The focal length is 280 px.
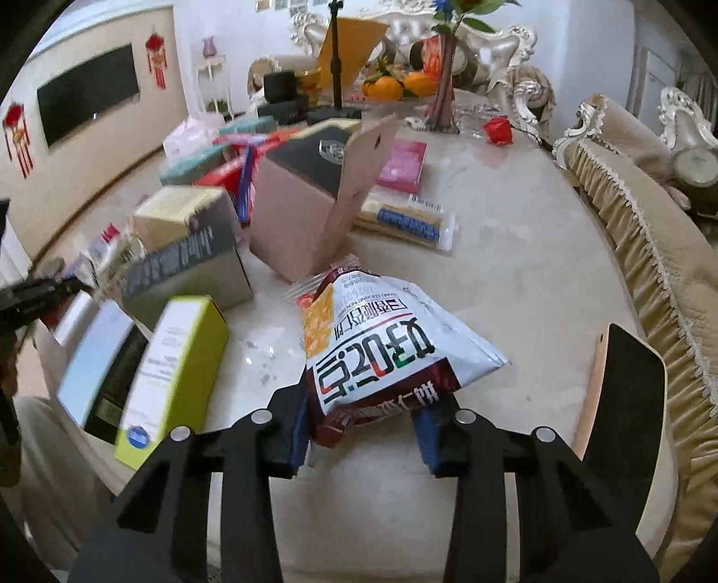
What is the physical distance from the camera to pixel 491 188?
0.866 ft

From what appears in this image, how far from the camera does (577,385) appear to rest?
0.116 metres

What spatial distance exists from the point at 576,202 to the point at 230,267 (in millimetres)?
389

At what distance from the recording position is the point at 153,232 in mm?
167

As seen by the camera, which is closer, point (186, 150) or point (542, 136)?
point (186, 150)

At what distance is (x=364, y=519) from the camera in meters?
0.084

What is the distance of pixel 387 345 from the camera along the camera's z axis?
8.0 centimetres

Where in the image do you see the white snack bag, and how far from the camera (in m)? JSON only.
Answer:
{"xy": [381, 354], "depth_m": 0.080}

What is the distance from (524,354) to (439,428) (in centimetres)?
8.9

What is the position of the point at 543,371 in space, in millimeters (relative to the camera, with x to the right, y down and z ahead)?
(100, 42, 125)

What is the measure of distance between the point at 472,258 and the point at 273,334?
0.141m

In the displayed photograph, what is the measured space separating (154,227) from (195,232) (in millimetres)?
52

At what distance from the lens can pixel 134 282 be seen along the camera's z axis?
117 millimetres

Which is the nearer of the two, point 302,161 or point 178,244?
point 302,161

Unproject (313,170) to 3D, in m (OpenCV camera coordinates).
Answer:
(-0.022, -0.054, 0.110)

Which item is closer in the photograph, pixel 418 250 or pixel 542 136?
pixel 418 250

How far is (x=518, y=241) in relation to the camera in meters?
0.200

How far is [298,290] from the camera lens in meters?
0.165
